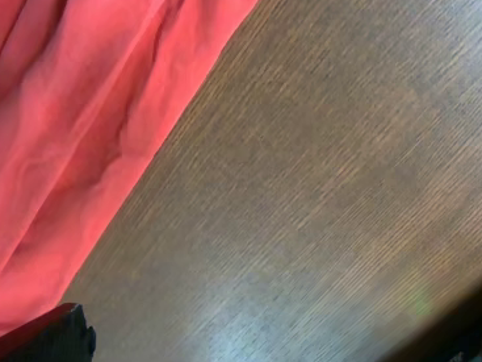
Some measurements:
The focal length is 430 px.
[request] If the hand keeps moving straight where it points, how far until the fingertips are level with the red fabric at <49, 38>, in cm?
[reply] around 12.9cm
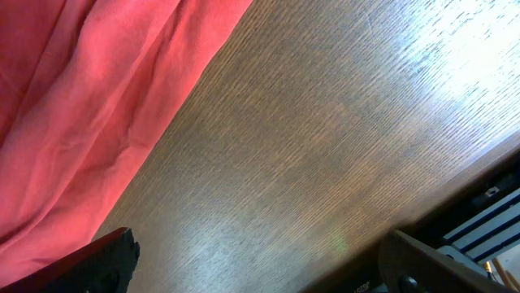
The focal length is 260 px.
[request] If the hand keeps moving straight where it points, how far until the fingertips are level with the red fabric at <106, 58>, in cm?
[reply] around 8.8cm
